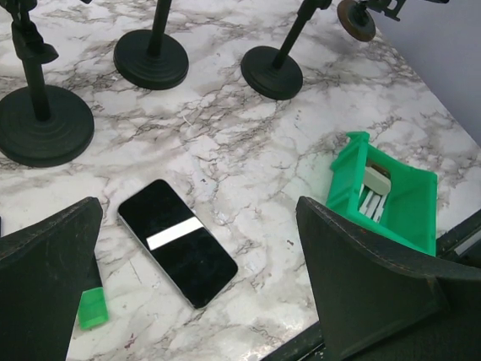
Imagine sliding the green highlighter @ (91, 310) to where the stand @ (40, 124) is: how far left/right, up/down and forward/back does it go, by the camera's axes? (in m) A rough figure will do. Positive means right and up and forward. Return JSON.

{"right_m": -0.08, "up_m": 0.18, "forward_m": 0.07}

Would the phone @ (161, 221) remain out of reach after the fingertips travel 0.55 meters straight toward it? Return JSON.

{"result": false}

